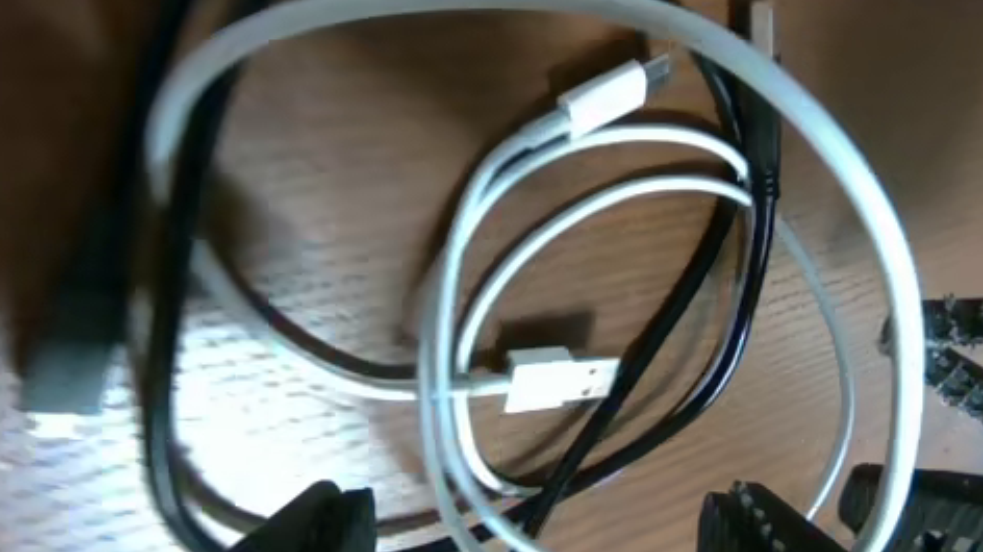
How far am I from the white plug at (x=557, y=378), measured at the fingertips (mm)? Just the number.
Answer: 55
